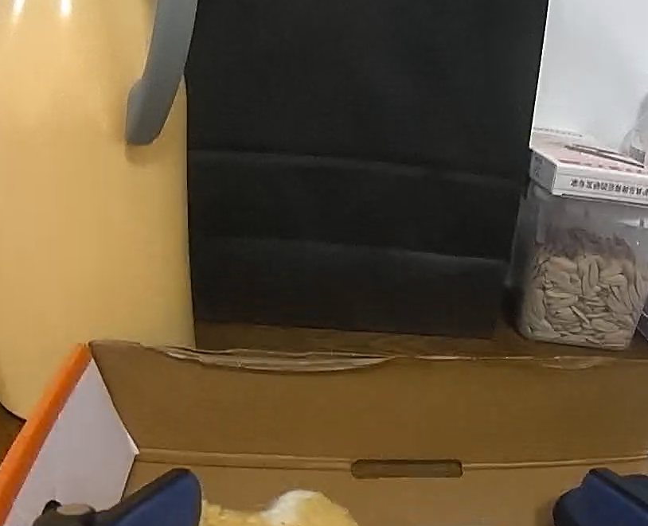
The photo places the cardboard box near (388, 409) at a depth of 11 inches.
Comparing how far the surface at (636, 441) and the surface at (625, 318) are from the camera, the farther is the surface at (625, 318).
Straight-line distance, the cardboard box near (388, 409) to the surface at (111, 472): 6 inches.
Checking the surface at (610, 118) against the surface at (111, 472), the farther from the camera turns out to be the surface at (610, 118).
